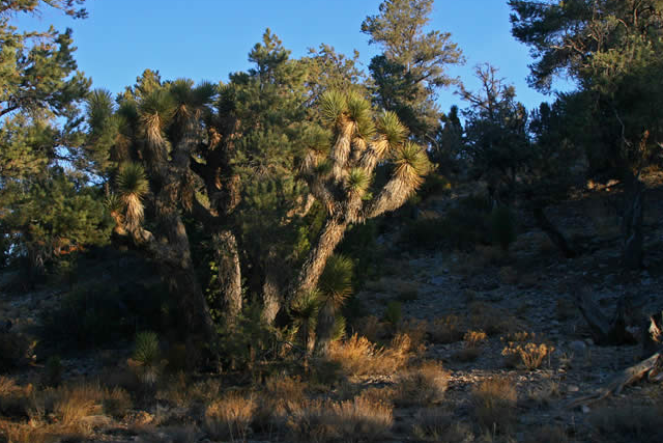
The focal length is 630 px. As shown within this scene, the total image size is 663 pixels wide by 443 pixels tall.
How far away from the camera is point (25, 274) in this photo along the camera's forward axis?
2381 cm

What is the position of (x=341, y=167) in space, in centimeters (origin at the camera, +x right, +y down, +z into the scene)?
(18, -99, 1170)

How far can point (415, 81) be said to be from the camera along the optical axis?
37946 millimetres

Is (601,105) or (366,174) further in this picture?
(601,105)

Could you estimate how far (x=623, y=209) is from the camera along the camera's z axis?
65.7 feet

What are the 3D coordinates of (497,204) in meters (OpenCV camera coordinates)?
(6.17, -0.62, 23.98)

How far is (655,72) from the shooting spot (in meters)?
16.8

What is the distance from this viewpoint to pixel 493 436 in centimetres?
735

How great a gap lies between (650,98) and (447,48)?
24.0 m

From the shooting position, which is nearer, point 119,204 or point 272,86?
point 119,204

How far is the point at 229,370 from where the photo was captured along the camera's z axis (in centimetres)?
1206

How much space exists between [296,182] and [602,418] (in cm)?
713

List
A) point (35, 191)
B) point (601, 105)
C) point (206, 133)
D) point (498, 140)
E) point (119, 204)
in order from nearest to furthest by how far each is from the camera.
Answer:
1. point (35, 191)
2. point (119, 204)
3. point (206, 133)
4. point (601, 105)
5. point (498, 140)

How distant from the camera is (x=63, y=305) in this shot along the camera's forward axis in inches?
649

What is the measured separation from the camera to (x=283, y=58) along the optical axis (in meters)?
18.5

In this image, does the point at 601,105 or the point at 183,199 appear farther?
the point at 601,105

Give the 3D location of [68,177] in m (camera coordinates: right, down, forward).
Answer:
(-3.93, -0.65, 9.29)

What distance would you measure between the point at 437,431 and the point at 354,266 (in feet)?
21.7

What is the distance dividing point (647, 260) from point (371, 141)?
31.1ft

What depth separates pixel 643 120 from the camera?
16.5m

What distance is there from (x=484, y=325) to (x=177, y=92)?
8330mm

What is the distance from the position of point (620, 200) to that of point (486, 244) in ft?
16.3

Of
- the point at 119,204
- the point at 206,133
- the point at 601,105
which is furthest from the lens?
the point at 601,105
